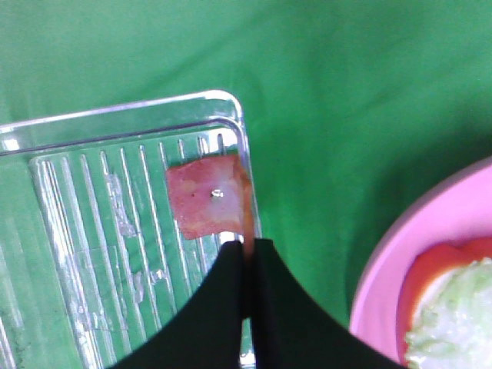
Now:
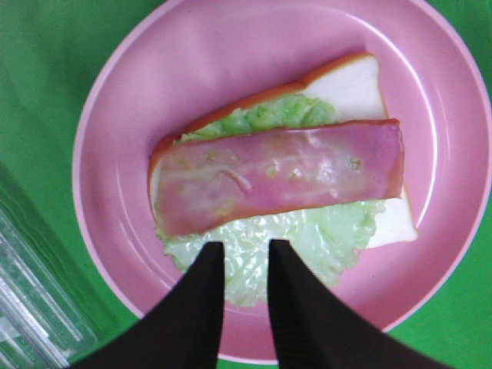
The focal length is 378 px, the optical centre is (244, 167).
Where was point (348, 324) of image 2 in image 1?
on the gripper
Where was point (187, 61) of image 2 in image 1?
out of view
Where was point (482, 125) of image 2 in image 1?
out of view
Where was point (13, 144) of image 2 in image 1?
[300, 204]
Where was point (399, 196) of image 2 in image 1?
out of view
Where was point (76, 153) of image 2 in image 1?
[389, 246]
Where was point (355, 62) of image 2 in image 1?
out of view
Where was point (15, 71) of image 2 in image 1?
[334, 144]
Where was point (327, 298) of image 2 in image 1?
on the gripper
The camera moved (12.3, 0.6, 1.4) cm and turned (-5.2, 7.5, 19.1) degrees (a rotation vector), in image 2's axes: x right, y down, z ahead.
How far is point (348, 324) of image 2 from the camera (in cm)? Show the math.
Same point in image 1: it moves with the camera, so can't triangulate
Depth ≈ 7.3 cm
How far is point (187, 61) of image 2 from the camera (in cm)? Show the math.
Same point in image 1: out of view, so can't triangulate
Depth ≈ 18.3 cm
